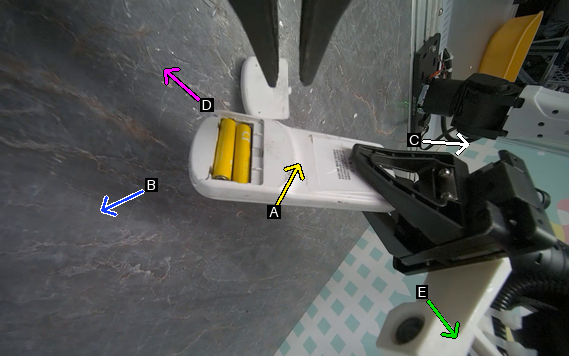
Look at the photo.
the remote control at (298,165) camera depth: 130 mm
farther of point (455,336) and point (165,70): point (165,70)
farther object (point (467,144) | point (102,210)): point (467,144)
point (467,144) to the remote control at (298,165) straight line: 776 mm
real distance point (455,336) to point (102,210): 239 mm
